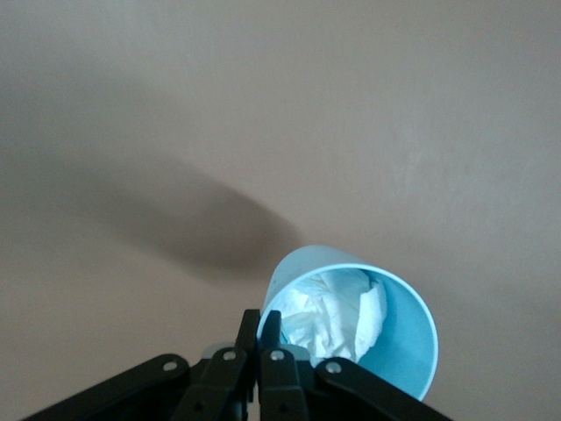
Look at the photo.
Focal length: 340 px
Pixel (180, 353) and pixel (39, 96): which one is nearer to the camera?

pixel (39, 96)

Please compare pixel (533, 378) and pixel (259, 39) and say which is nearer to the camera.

pixel (259, 39)

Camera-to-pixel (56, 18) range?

22.5 cm

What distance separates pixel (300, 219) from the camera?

26.7 cm

